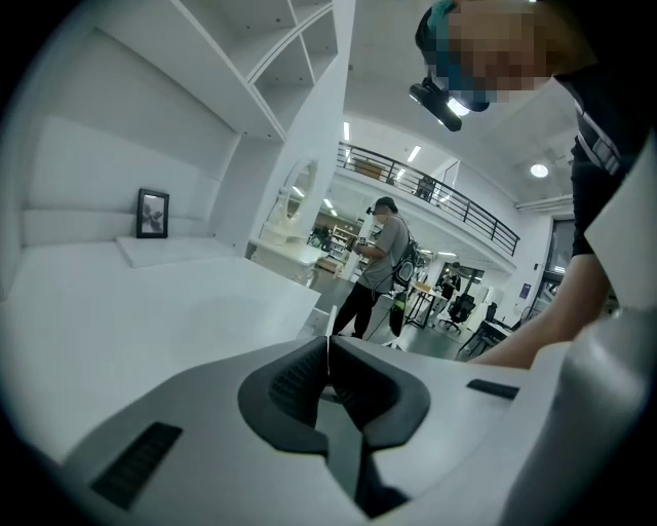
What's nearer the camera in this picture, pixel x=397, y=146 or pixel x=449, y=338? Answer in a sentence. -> Of pixel x=397, y=146 and pixel x=449, y=338, nearest the camera position is pixel x=449, y=338.
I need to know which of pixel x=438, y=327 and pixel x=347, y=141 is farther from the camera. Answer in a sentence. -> Comparing how far pixel x=438, y=327 and pixel x=347, y=141 are from the camera, the farther is pixel x=347, y=141.
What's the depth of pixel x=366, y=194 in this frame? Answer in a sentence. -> The scene depth at pixel x=366, y=194 is 4.45 m.
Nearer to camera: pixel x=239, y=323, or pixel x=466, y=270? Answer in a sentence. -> Between pixel x=239, y=323 and pixel x=466, y=270, the one closer to the camera is pixel x=239, y=323.
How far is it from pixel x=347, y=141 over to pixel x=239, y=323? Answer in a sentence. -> Pixel x=347, y=141 and pixel x=239, y=323 sit about 6.27 m from each other.
